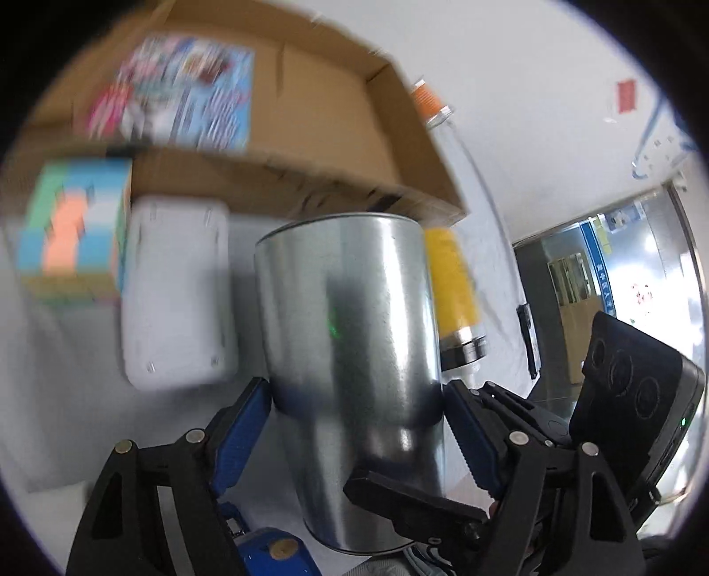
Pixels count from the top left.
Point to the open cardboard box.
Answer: (309, 146)
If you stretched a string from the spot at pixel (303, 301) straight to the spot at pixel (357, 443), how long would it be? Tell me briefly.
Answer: Best guess: 51 mm.
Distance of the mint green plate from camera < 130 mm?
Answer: The camera can't see the mint green plate from here.
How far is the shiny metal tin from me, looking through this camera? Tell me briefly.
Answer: 85 mm from the camera.
